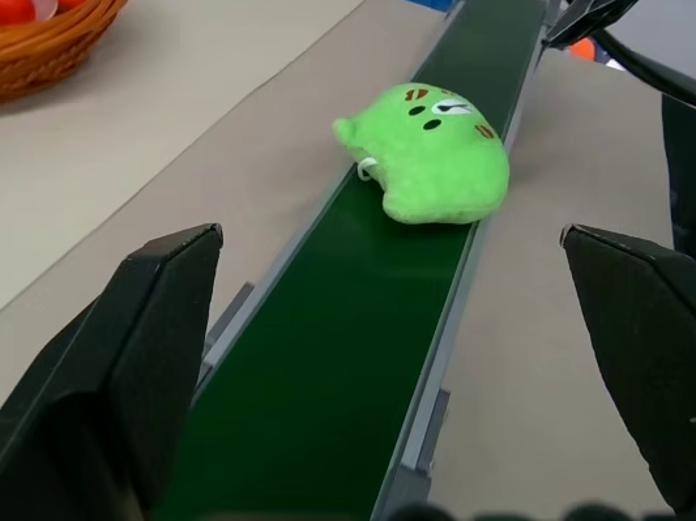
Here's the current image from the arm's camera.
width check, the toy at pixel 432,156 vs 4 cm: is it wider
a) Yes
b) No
a
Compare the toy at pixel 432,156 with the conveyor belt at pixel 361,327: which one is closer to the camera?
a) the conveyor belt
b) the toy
a
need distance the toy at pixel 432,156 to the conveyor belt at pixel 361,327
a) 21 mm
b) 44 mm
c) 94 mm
c
